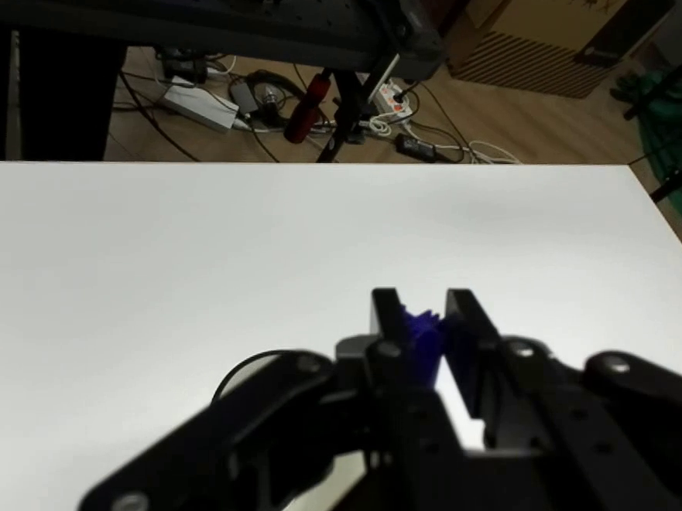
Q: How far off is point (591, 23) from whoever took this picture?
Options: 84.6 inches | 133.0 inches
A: 84.6 inches
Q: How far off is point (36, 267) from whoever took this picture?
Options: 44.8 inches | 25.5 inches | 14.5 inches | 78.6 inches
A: 14.5 inches
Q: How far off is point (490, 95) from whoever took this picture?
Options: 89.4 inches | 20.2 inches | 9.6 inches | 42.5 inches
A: 89.4 inches
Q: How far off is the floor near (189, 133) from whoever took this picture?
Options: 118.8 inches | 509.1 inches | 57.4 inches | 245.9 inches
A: 57.4 inches
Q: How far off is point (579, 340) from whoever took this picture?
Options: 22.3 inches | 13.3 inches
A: 22.3 inches
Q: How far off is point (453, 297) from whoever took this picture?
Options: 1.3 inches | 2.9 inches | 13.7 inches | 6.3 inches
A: 6.3 inches
